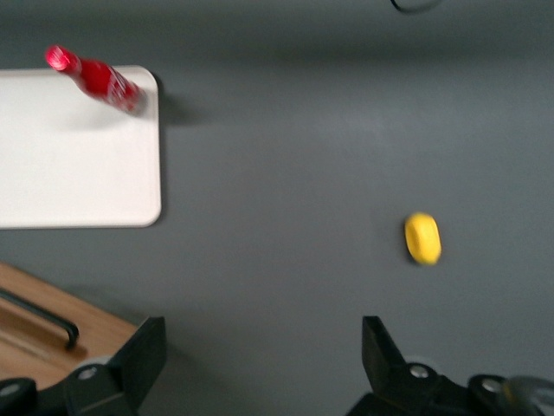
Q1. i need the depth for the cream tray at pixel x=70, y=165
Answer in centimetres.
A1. 57.4cm

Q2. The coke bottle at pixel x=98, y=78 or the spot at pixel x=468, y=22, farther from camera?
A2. the spot at pixel x=468, y=22

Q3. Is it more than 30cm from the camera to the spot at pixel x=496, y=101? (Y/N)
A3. Y

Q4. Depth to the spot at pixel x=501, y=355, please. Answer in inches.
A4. 23.2in

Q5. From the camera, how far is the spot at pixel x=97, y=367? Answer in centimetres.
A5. 9.9cm

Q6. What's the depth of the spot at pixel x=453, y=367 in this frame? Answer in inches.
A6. 23.2in

